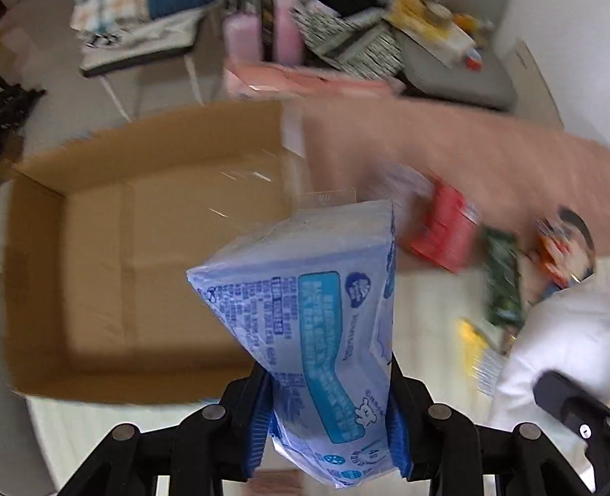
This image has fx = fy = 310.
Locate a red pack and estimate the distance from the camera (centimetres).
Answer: (448, 227), 34.7 centimetres
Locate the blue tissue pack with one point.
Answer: (317, 328)
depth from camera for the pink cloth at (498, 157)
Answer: 39.0 centimetres
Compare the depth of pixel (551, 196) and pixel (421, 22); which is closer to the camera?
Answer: pixel (551, 196)
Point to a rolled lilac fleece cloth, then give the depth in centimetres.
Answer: This image doesn't seem to have a rolled lilac fleece cloth in it.
